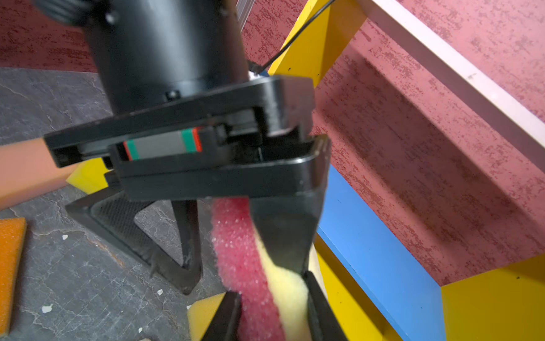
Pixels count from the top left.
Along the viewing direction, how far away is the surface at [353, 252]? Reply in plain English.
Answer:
Its depth is about 364 mm.
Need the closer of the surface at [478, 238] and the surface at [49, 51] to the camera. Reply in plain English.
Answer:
The surface at [49, 51] is the nearer one.
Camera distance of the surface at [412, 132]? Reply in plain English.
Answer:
The camera is 518 mm from the surface at [412, 132].
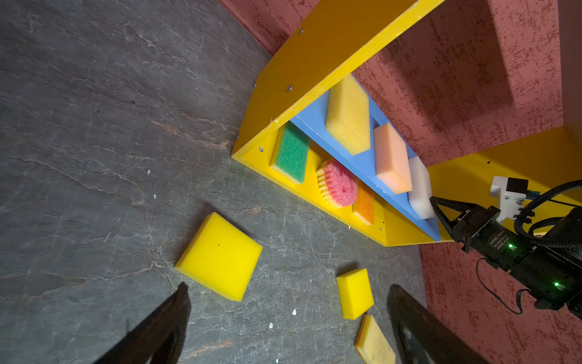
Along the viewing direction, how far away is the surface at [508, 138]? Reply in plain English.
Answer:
Its depth is about 587 mm.
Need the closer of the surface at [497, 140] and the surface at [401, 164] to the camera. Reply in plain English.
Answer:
The surface at [401, 164] is the nearer one.
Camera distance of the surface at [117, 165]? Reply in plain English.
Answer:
The camera is 232 mm from the surface at [117, 165].
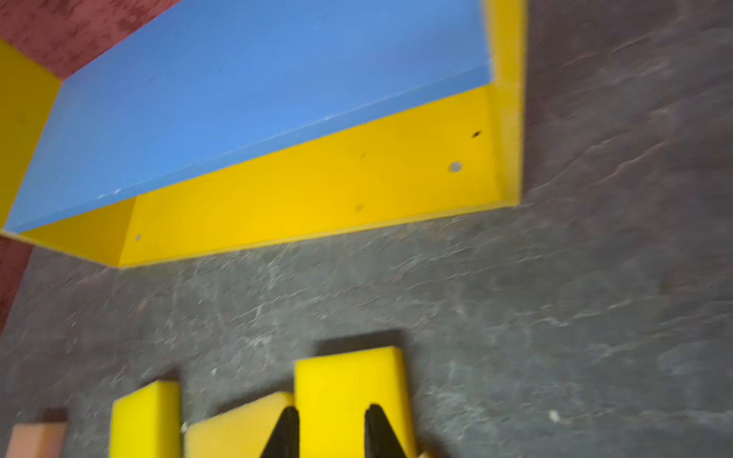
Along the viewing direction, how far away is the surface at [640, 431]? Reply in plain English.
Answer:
Its depth is about 205 mm.
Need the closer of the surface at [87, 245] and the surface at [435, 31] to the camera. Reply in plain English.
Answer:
The surface at [435, 31] is the nearer one.
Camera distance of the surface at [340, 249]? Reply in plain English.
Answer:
The camera is 318 mm from the surface at [340, 249].
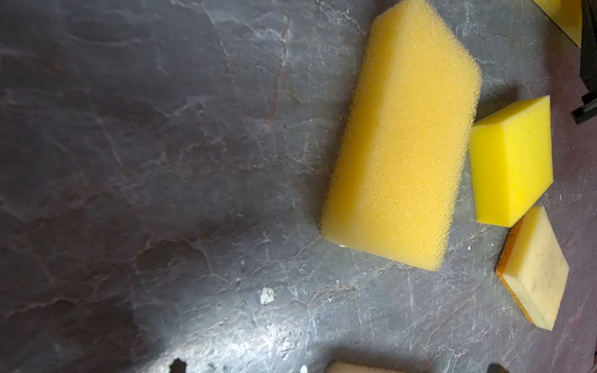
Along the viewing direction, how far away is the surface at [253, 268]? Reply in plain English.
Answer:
Its depth is about 128 mm.
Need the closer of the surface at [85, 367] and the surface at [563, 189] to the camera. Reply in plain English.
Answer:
The surface at [85, 367] is the nearer one.
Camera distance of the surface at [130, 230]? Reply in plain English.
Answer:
The camera is 107 mm from the surface at [130, 230].
